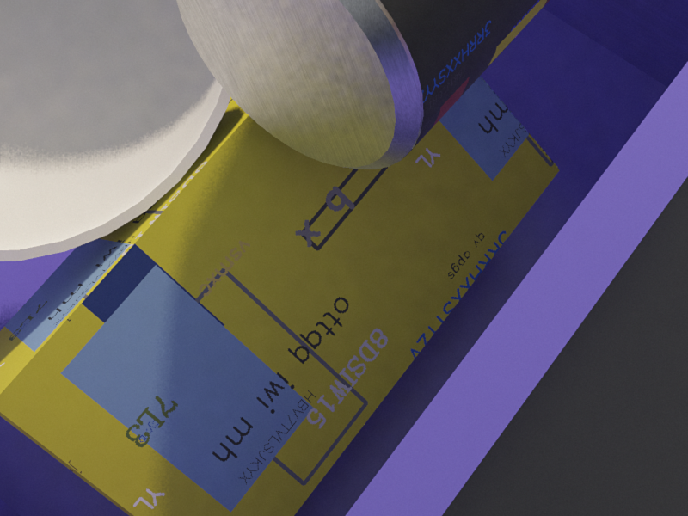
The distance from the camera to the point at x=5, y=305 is 37 centimeters.
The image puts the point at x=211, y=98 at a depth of 29 centimeters.
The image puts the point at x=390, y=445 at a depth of 35 centimeters.
